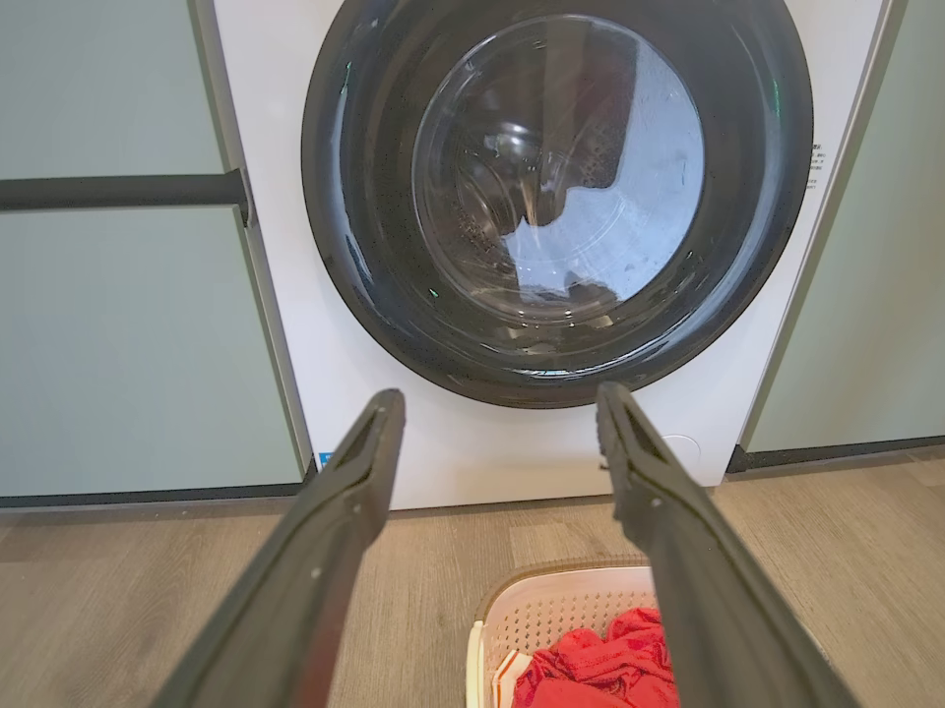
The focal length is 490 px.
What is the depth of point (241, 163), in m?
0.44
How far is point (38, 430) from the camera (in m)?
0.57
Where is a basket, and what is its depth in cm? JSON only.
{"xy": [548, 603], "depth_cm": 51.4}
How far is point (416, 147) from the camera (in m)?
0.45
